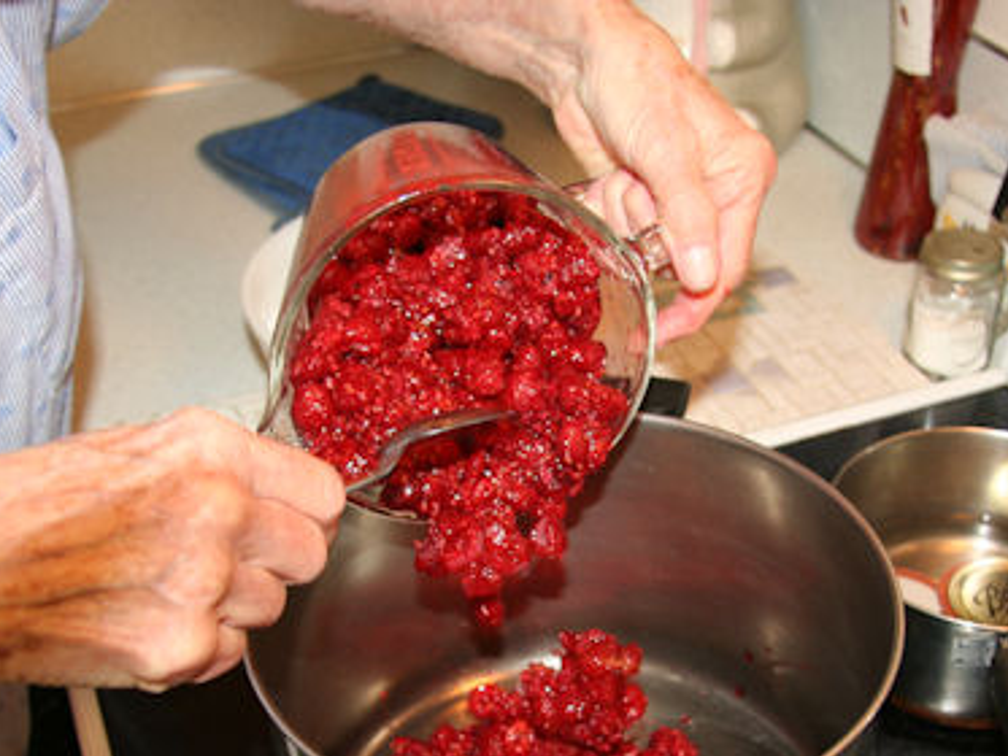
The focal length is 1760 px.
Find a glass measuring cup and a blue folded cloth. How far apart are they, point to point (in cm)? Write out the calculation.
Glass measuring cup: pixel (433, 176), depth ≈ 62.0 cm
Blue folded cloth: pixel (322, 139), depth ≈ 107.9 cm
Offset in the image plane ≈ 15.4 cm
Depth offset = 107.9 − 62.0 = 45.9 cm
Distance = √(offset in the image plane² + depth offset²) = √(15.4² + 45.9²) = 48.4 cm
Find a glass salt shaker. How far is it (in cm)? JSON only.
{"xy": [955, 301], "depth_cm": 89.6}
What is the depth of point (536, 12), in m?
0.771
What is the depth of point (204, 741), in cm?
73.7
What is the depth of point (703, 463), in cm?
73.5
